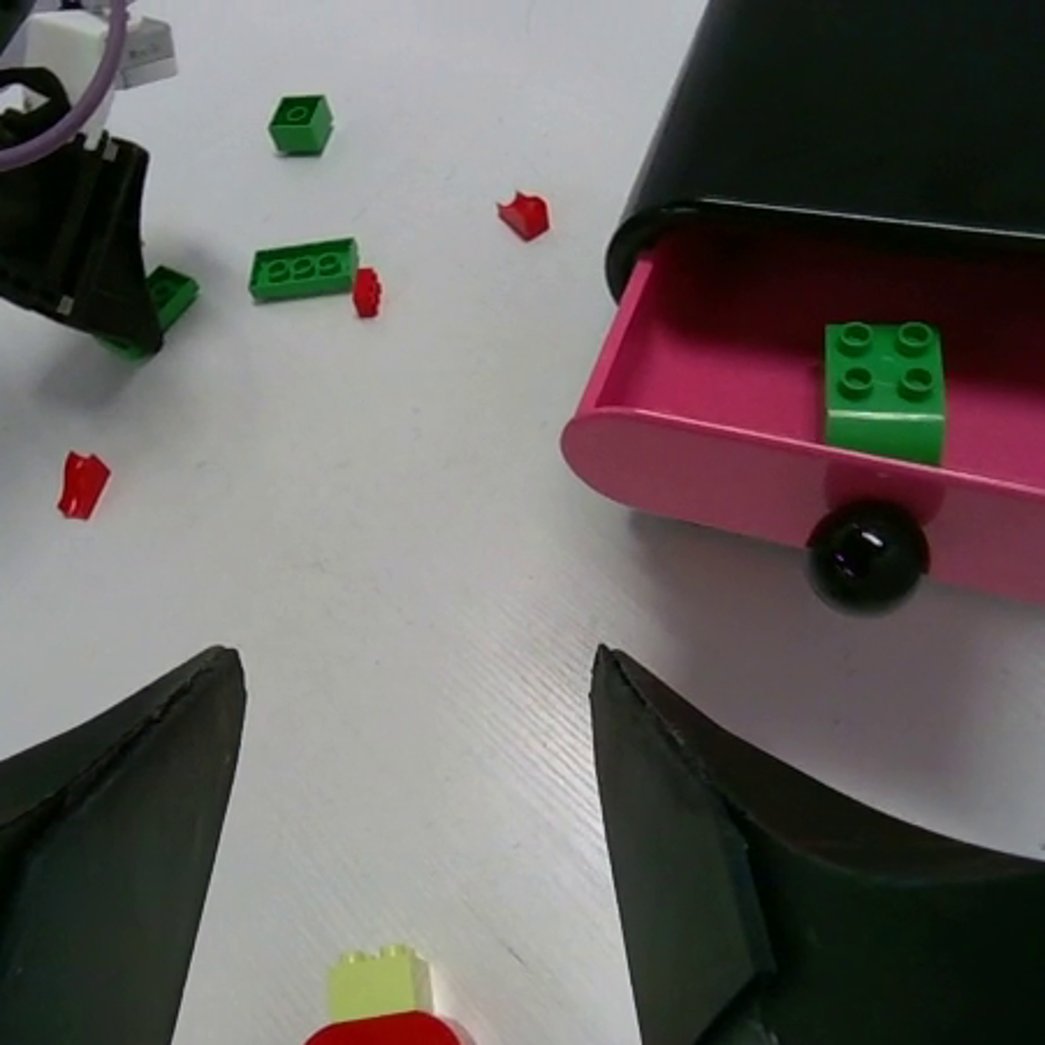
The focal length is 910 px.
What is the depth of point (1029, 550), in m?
0.227
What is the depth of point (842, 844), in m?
0.073
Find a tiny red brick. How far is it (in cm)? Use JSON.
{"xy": [369, 288], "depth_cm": 52.0}
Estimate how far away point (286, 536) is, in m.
0.465
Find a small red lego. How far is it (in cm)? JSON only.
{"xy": [86, 473], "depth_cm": 49.8}
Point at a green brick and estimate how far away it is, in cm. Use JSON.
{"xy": [883, 369], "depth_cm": 26.3}
